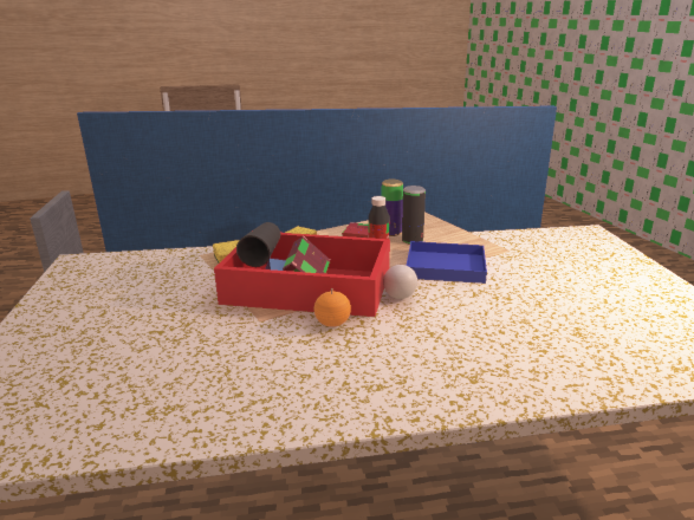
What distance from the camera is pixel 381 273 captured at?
1059mm

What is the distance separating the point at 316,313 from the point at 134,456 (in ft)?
1.208

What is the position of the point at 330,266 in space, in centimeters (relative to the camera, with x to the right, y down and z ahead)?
(-3.5, 1.4, 120.4)

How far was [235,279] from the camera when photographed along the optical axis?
1041mm

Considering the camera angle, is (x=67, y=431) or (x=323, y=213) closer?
(x=67, y=431)

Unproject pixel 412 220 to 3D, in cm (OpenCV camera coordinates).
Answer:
(15.3, -9.3, 130.5)

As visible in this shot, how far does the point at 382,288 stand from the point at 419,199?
292mm

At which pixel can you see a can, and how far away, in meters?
(413, 214), 1.298 meters

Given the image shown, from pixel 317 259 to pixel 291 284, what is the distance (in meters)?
0.099

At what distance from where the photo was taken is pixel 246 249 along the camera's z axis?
112.6 centimetres

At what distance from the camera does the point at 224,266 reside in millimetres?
1049

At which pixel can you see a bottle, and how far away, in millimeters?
[378, 219], 1226 millimeters

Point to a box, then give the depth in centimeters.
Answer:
(306,258), 107.8 centimeters

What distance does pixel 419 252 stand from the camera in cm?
128.3

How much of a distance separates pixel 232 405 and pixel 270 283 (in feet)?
0.946

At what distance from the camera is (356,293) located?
100.3cm

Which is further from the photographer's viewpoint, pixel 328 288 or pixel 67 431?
pixel 328 288

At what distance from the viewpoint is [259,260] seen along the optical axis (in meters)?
1.120

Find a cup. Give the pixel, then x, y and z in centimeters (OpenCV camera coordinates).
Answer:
(255, 248), at (-18.4, -2.3, 115.1)

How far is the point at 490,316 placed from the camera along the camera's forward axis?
1.010 metres
